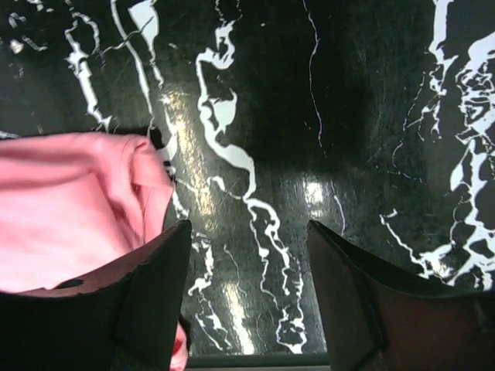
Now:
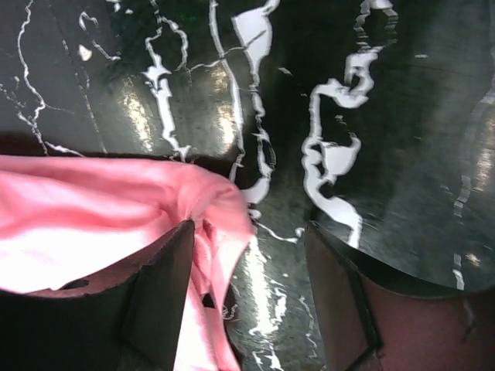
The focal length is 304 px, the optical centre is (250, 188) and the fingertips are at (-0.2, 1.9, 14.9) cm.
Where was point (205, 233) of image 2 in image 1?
[133, 195]
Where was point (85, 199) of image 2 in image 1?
[28, 173]
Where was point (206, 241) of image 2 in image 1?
[135, 202]
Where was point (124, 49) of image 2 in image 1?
[48, 40]
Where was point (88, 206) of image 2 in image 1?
[31, 178]
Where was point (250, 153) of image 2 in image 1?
[158, 116]
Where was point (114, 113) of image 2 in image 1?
[45, 96]
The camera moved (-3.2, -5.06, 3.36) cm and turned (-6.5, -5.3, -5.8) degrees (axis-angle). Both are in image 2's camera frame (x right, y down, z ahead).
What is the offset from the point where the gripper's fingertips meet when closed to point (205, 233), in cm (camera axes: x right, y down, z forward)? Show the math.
Same point in image 1: (133, 195)
Lens distortion: small
Without the rotation = (133, 195) rotated by (6.5, 5.3, 5.8) degrees = (165, 151)
Disparity in y = 151 - 233 = -82 px
Pixels from centre = 151 - 188 = -37 px
Depth = (focal length * move down - pixels from centre * move ahead) / disparity = (304 * (-5.06) - (-37) * 3.36) / (-82) = (-1538.24 - (-124.32)) / (-82) = -1413.92 / (-82) = 17.2 cm
Right of the camera = (x - centre x) * depth / focal length = (205 - 250) * 17.2 / 304 = -2.5 cm
Down from the camera = (y - centre y) * depth / focal length = (233 - 188) * 17.2 / 304 = 2.5 cm
Offset = (right, down, depth) - fingertips = (-2.5, 2.5, 17.2) - (-0.2, 1.9, 14.9) = (-2.3, 0.6, 2.3) cm
Between the fingers? no
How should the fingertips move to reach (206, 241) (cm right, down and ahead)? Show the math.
Same point in image 1: (135, 202)
Lens distortion: small
Without the rotation = (135, 202) rotated by (6.5, 5.3, 5.8) degrees = (167, 158)
Disparity in y = 158 - 241 = -83 px
Pixels from centre = 158 - 188 = -30 px
Depth = (focal length * move down - pixels from centre * move ahead) / disparity = (304 * (-5.06) - (-30) * 3.36) / (-83) = (-1538.24 - (-100.8)) / (-83) = -1437.44 / (-83) = 17.3 cm
Right of the camera = (x - centre x) * depth / focal length = (206 - 250) * 17.3 / 304 = -2.5 cm
Down from the camera = (y - centre y) * depth / focal length = (241 - 188) * 17.3 / 304 = 3.0 cm
Offset = (right, down, depth) - fingertips = (-2.5, 3.0, 17.3) - (-0.2, 1.9, 14.9) = (-2.3, 1.1, 2.4) cm
Between the fingers? no
